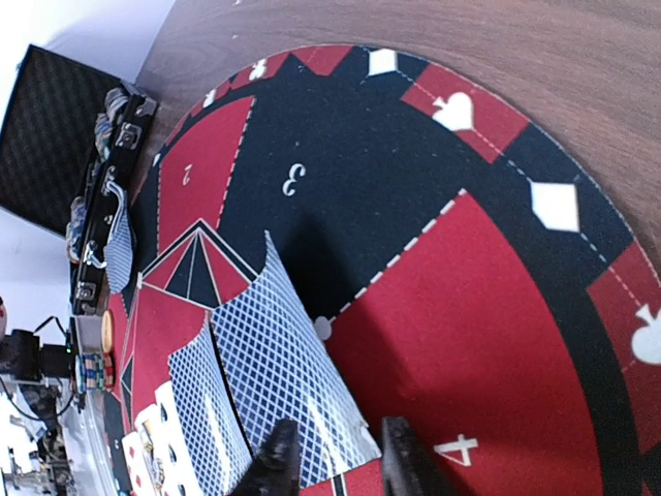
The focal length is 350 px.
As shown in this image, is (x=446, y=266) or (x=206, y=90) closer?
(x=446, y=266)

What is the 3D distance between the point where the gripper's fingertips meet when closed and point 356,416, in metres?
0.007

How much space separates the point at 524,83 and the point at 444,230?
5.1 cm

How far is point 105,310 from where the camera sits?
13.67 inches

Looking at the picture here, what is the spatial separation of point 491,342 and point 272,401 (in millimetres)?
78

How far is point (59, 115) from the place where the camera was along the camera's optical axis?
43.3cm

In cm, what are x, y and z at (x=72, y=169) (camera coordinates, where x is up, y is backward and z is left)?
(12.8, -47.4, 44.8)

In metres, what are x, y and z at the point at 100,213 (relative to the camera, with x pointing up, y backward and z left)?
(0.037, -0.344, 0.272)

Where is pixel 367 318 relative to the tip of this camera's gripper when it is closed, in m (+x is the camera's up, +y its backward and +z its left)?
(0.032, -0.015, -0.008)

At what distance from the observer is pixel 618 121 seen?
0.066m

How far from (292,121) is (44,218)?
604 mm

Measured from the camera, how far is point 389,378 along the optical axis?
9.8cm

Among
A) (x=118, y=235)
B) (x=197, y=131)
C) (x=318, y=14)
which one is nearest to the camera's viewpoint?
(x=318, y=14)

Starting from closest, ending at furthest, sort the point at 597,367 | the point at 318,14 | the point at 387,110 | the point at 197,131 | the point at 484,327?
the point at 597,367 < the point at 484,327 < the point at 387,110 < the point at 318,14 < the point at 197,131

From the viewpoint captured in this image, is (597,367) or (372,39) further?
(372,39)

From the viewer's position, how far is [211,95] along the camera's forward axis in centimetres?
22.3

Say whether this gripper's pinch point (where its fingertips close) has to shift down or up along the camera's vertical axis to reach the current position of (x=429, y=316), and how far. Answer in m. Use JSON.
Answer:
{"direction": "up", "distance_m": 0.035}

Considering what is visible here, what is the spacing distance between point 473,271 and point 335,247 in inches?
1.97

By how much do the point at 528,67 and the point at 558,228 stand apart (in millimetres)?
50

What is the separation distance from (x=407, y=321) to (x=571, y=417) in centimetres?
5.3

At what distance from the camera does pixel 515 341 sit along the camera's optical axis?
0.250 feet

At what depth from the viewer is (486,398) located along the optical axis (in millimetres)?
78

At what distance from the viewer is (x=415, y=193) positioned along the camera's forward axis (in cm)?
10.3

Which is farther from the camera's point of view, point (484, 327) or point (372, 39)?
point (372, 39)

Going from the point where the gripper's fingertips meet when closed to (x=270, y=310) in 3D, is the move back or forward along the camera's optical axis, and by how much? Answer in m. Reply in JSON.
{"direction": "forward", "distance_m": 0.033}

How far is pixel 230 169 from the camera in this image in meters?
0.180

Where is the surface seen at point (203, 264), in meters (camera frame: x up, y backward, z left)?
(-0.010, -0.183, 0.072)
